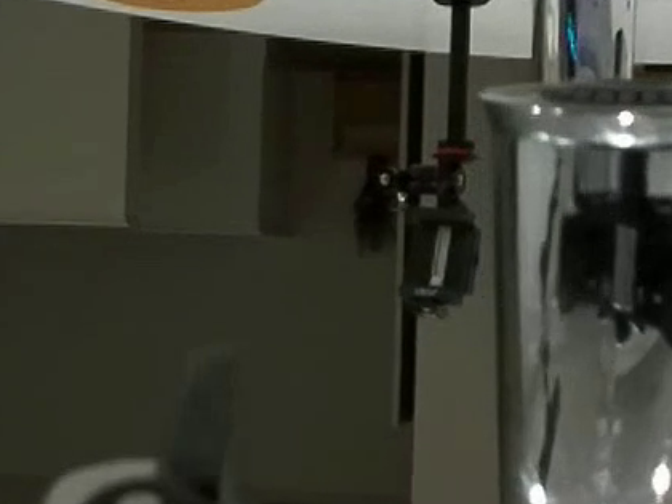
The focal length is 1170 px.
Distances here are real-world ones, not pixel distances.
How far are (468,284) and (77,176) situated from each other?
13.006 ft

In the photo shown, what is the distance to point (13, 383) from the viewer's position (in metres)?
6.391

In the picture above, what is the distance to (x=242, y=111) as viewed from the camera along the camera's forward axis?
5352 millimetres

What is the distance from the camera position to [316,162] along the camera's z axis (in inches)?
240.55

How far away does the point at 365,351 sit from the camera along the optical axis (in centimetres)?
604.0

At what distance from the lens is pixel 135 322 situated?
626.1cm

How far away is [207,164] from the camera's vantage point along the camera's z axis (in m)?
5.283

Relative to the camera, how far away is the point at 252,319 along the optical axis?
615.2 cm

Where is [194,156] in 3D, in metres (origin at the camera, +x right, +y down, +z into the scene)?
(-0.635, -0.431, 5.262)

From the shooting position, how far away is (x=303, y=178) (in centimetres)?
611.8

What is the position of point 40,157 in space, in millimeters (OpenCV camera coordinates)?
(-1172, -375, 4662)

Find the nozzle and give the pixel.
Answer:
[626,368]

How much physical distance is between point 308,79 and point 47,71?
178.5cm
